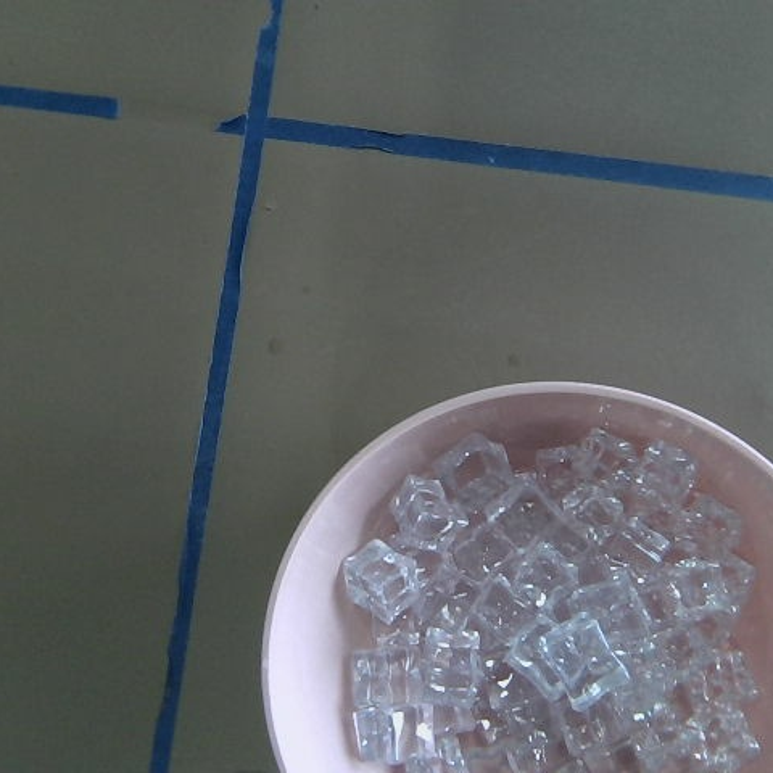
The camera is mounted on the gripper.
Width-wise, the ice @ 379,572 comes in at 3 centimetres.
